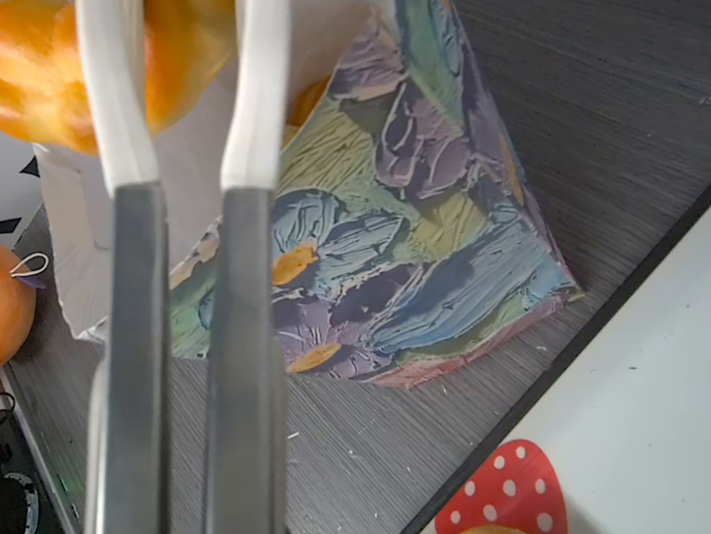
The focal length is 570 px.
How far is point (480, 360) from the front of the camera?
14.49 inches

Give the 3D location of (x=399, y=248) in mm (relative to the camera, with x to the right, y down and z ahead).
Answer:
(12, -6, 208)

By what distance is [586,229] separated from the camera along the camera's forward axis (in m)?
0.363

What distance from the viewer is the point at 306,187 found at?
0.523 ft

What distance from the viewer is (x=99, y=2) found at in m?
0.069

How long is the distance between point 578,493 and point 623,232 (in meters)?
0.129

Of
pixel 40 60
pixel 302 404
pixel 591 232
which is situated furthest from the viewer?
pixel 302 404

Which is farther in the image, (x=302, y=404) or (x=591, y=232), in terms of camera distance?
(x=302, y=404)

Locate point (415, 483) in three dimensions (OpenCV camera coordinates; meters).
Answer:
(0.029, 0.118, 0.367)

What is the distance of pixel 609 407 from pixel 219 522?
0.310 metres

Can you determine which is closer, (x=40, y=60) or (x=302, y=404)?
(x=40, y=60)

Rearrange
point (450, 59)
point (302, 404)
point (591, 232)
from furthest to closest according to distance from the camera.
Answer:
point (302, 404) > point (591, 232) > point (450, 59)

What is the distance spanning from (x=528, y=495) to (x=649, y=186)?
0.165m

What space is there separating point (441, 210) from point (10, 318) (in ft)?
1.541

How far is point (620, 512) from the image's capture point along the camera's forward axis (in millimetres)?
328

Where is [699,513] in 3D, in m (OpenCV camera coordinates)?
(0.144, 0.101, 0.318)

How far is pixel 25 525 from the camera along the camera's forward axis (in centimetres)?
45.9

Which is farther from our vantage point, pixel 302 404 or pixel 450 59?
pixel 302 404

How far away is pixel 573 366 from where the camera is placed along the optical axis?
346 mm

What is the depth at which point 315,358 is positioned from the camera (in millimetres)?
246

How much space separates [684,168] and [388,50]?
10.52 inches

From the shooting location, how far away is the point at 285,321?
20.9 centimetres

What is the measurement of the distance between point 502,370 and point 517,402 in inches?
0.95
